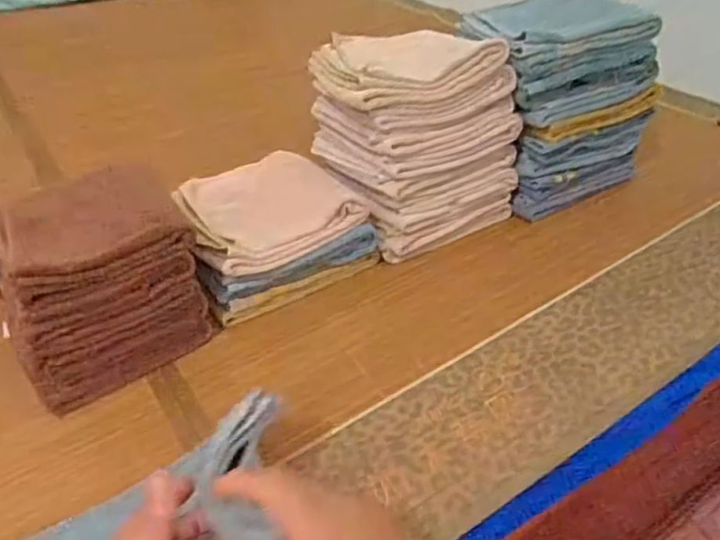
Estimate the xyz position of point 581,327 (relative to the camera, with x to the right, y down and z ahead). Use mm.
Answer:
(212, 55, 574)

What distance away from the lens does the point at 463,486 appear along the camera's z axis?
0.468 meters

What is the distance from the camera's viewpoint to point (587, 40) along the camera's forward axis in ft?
2.080

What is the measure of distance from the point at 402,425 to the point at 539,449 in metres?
0.114

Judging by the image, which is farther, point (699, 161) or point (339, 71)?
point (699, 161)

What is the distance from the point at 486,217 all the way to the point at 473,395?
0.812ft

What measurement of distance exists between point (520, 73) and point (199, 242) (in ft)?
1.183

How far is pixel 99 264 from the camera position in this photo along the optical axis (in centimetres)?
50.2

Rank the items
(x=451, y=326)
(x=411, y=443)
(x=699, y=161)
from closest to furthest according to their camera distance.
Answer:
(x=411, y=443), (x=451, y=326), (x=699, y=161)

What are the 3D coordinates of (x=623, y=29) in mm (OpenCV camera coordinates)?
(278, -252, 641)

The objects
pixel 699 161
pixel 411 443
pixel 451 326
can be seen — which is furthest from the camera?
pixel 699 161

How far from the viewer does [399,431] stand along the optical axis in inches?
19.92

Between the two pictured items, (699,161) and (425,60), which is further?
(699,161)

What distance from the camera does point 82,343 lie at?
0.523 meters

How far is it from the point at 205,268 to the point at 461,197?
0.911 feet

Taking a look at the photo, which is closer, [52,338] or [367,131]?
[52,338]

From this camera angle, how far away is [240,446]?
0.402m

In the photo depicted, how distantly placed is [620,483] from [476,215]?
46.6cm

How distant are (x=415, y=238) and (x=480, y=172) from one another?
0.345 ft

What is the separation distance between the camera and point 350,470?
484 mm

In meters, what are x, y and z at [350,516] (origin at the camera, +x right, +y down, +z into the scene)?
(-0.005, 0.134, 0.332)

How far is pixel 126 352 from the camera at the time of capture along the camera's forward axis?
0.543 metres

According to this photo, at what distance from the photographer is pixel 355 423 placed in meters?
0.512
